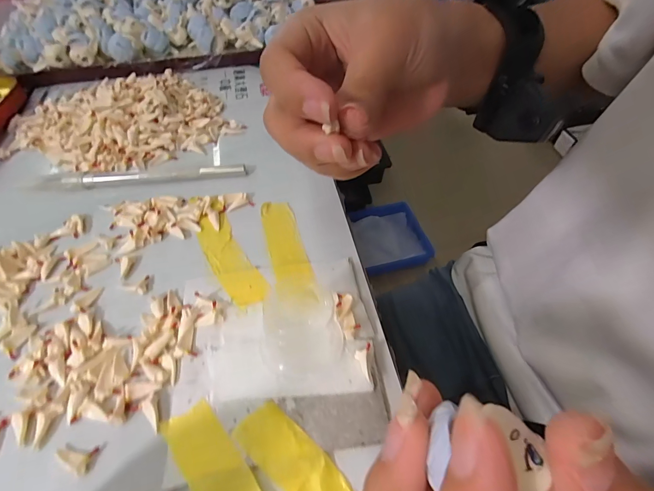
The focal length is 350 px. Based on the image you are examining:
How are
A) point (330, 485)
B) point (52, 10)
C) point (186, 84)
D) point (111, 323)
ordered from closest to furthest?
point (330, 485)
point (111, 323)
point (186, 84)
point (52, 10)

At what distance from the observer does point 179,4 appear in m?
0.36

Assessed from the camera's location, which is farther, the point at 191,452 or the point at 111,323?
the point at 111,323

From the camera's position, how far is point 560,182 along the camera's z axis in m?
0.23

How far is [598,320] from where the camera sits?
0.674 ft

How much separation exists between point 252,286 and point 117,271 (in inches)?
3.07

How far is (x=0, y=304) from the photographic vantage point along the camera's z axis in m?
0.18

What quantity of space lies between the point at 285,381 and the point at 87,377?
8.8 centimetres

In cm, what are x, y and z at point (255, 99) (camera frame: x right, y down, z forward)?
(-6.2, -12.6, 30.7)

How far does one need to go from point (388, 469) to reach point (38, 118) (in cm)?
34.0

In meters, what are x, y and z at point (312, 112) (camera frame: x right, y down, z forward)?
(-0.005, -0.049, 0.130)

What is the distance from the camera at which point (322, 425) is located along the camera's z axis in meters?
0.14

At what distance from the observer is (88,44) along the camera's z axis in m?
0.31

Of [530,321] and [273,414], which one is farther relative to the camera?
[530,321]

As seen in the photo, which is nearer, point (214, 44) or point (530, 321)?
point (530, 321)

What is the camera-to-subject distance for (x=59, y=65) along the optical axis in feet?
1.00

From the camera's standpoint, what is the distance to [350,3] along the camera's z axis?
167mm

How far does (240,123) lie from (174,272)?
0.14 m

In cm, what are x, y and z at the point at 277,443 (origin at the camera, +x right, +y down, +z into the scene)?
(-2.0, 7.8, 14.0)

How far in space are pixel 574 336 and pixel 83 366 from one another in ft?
0.89

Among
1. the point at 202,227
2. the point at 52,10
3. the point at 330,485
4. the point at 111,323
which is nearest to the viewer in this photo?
the point at 330,485

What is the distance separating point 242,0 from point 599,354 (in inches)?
16.92

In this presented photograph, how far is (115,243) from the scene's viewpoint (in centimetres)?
20.6
